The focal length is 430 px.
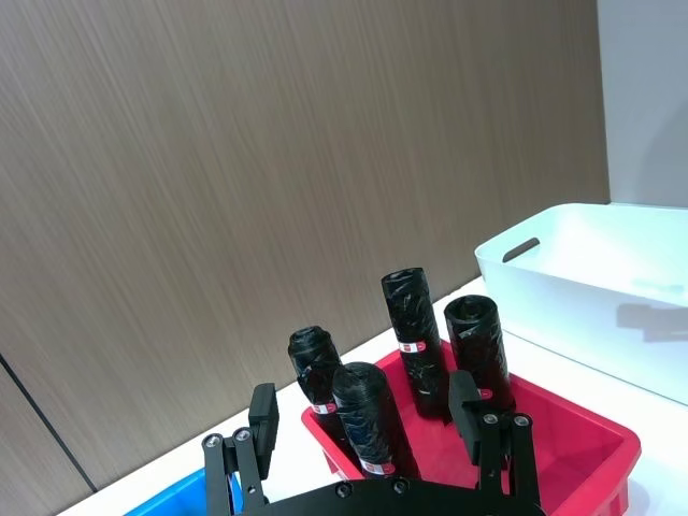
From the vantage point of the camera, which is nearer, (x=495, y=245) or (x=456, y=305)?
(x=456, y=305)

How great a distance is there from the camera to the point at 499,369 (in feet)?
1.149

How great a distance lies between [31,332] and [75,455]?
160 mm

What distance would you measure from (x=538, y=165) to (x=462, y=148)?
7.09 inches

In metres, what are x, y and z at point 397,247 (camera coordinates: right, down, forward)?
(0.078, -0.006, 0.652)

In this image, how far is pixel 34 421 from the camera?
0.471 metres

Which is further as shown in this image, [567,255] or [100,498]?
[567,255]

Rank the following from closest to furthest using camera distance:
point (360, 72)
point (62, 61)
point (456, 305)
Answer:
point (456, 305) < point (62, 61) < point (360, 72)

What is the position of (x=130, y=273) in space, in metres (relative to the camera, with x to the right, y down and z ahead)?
(-0.251, 0.026, 0.491)

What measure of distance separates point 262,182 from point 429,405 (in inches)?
13.11

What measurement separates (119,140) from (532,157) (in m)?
0.647

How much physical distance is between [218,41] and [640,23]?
698mm

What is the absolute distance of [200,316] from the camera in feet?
1.757

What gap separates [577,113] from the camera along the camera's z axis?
0.782 m

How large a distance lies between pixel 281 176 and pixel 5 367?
0.372 meters

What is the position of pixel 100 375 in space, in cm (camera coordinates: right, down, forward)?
(-28.9, 14.6, 49.3)

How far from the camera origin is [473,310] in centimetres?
34.8

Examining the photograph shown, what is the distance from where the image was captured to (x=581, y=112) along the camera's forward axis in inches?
30.96

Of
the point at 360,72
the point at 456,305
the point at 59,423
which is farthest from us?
the point at 360,72

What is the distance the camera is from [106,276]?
480mm

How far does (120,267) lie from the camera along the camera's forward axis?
48.5 cm

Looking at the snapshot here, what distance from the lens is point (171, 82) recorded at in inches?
18.68

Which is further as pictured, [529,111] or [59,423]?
[529,111]
